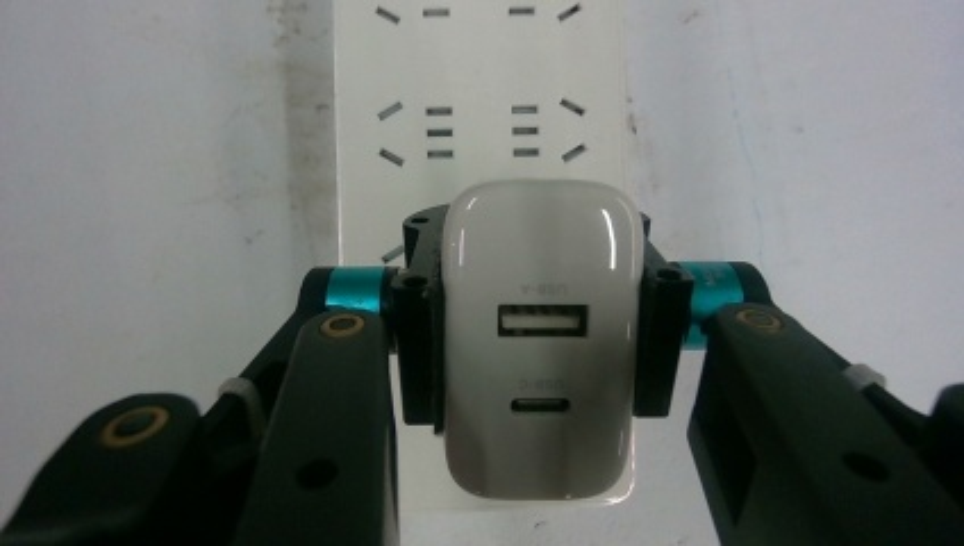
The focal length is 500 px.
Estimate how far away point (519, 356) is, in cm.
8.9
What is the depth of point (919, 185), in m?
0.177
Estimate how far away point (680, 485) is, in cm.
17.5
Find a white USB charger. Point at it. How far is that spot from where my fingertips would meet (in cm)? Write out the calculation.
Where the fingertips would meet: at (520, 301), depth ≈ 11.2 cm
White USB charger: at (537, 342), depth ≈ 8.8 cm
Forward = object depth - fingertip depth = 8.8 - 11.2 = -2.4 cm
Right of the fingertips ≈ 0.1 cm
Down from the fingertips ≈ 0.6 cm
Straight-line distance = sqrt(forward^2 + right^2 + down^2) = sqrt((-2.4)^2 + 0.1^2 + 0.6^2) = 2.5 cm
